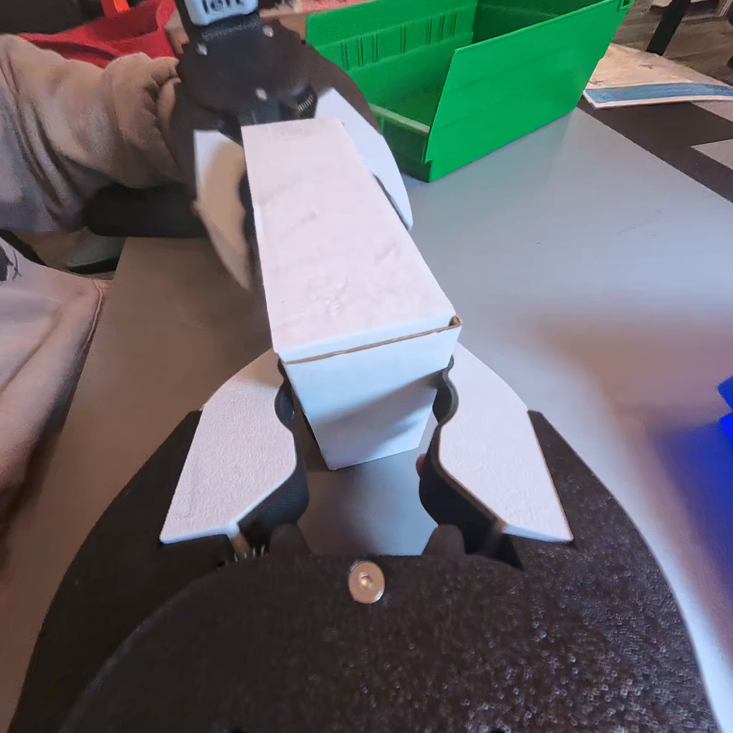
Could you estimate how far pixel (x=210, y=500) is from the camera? Roughly 6.6 centimeters
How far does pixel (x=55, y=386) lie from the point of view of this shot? Roughly 19.2 centimeters
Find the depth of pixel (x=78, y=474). Roughly 17.3 centimeters
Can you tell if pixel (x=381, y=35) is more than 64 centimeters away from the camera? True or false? False
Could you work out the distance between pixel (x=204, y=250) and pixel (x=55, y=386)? Roughly 15.5 centimeters
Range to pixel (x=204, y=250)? Roughly 28.0 centimeters
